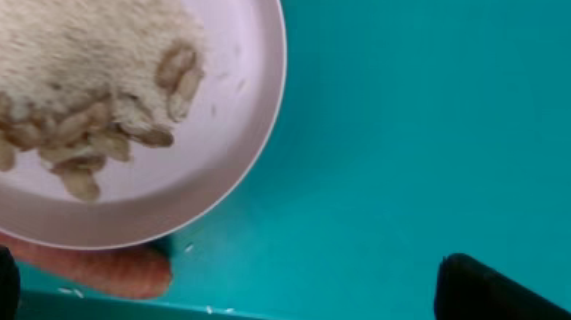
[request] How far ahead along the tool axis is the teal tray at (484, 134) from the TCP?
[reply] The axial distance from the jaws to the teal tray at (484, 134) is 14.3cm.
[request] Compute the distance between the fingertips and the carrot at (128, 272).
[reply] Measured at the fingertips, my distance to the carrot at (128, 272) is 15.5cm.
[request] Determine whether the teal tray at (484, 134) is positioned to the right of the gripper in the frame.
[reply] Yes.
